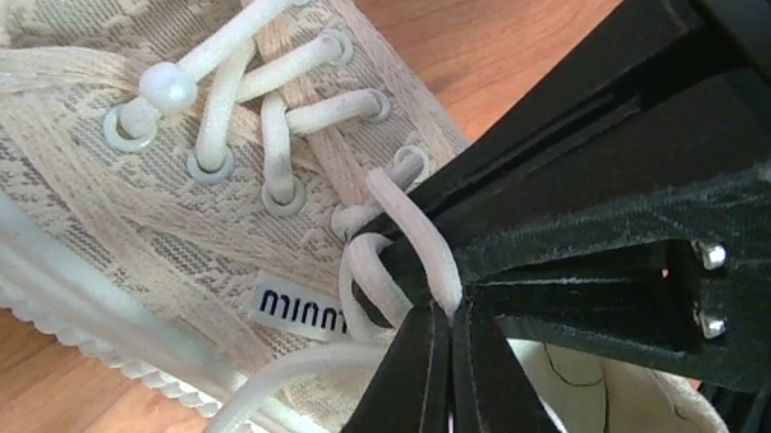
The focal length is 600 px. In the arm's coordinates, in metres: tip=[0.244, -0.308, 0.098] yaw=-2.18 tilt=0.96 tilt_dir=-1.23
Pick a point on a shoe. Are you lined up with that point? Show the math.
Shoe: at (187, 101)
Where the gripper would land, going straight down: (362, 338)
Gap right in the picture ≈ -0.036 m
Gap up in the picture ≈ 0.042 m
Picture right, in the arm's axes = (cos(yaw), sin(yaw)) = (cos(-2.18), sin(-2.18)) = (-0.572, -0.820)
Picture up, in the arm's axes = (-sin(yaw), cos(yaw)) = (0.820, -0.572)
Move = gap right × picture right + gap up × picture up = -0.036 × (-0.572, -0.820) + 0.042 × (0.820, -0.572) = (0.055, 0.005) m
Target = tip + move = (0.244, -0.308) + (0.055, 0.005) = (0.299, -0.303) m
Distance to move = √(0.055² + 0.005²) = 0.055 m
Lined up (within 0.02 m)? 0.055 ≥ 0.02, so no
